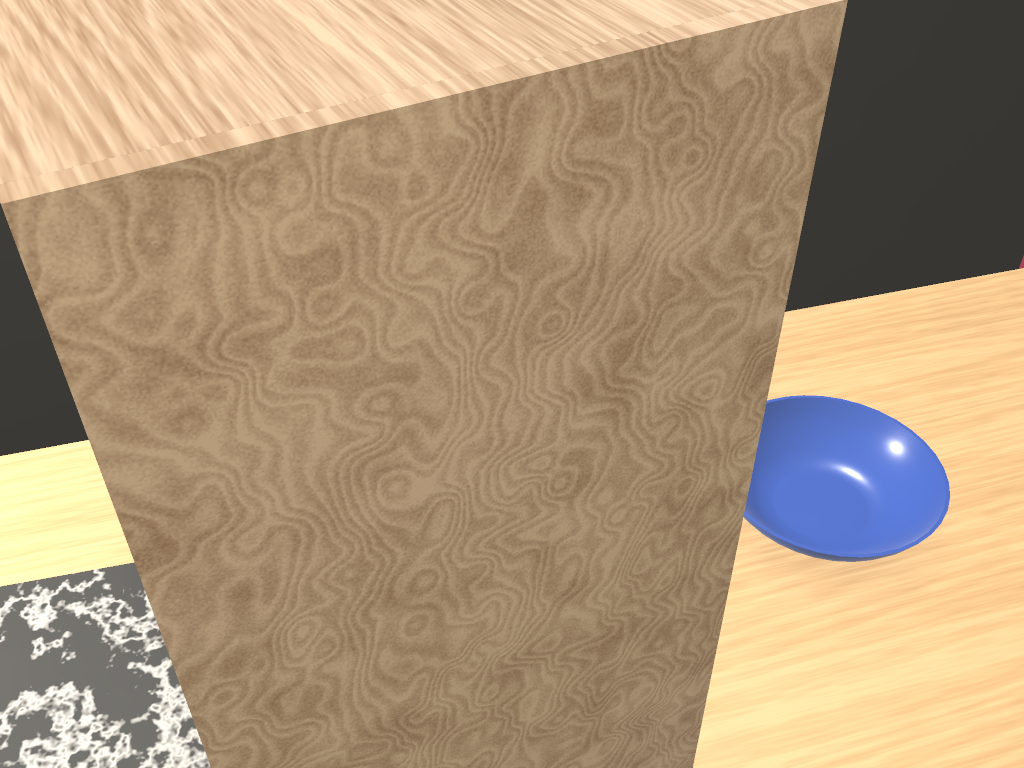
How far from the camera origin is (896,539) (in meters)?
0.801

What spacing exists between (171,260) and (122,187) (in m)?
0.023

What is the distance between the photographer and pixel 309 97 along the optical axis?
270 mm

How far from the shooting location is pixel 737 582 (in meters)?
0.791

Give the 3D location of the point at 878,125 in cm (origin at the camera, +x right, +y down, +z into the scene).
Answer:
(42.4, -29.9, 118.7)

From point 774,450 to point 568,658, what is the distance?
46.7 centimetres

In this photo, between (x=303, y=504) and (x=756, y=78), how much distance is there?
19.6 cm

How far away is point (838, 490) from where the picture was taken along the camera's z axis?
85.9 cm

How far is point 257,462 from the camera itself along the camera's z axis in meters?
0.308

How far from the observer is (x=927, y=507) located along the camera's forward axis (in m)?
0.811

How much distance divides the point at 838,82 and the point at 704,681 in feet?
2.638

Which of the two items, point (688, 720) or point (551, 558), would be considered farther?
point (688, 720)

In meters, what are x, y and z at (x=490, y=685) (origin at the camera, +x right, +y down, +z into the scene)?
(-0.009, 0.131, 0.447)

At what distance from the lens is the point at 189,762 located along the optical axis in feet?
2.226

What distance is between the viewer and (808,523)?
83.1 centimetres

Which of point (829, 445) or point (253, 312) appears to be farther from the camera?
point (829, 445)
